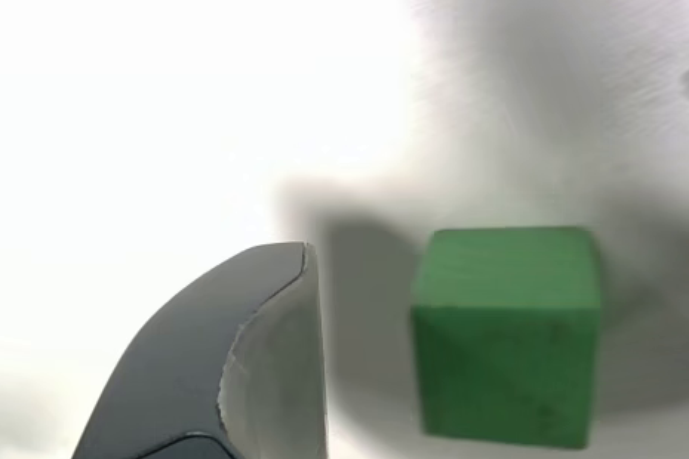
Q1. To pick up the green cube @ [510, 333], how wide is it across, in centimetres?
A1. 4.0

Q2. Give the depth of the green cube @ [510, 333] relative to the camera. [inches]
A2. 5.1

